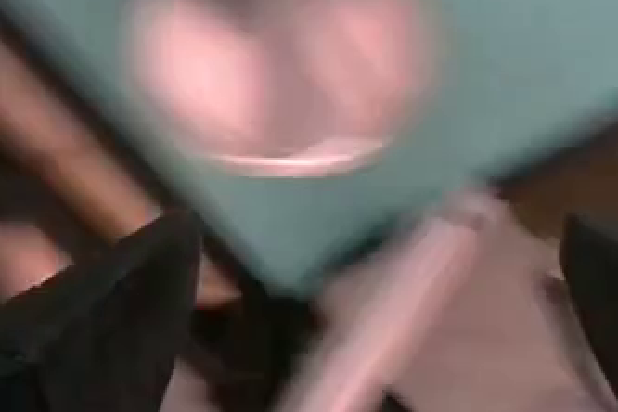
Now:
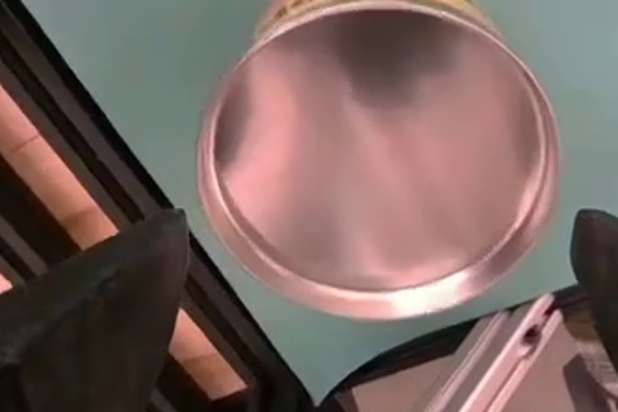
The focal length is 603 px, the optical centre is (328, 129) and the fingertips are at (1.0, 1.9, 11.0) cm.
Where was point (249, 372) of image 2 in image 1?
[233, 283]
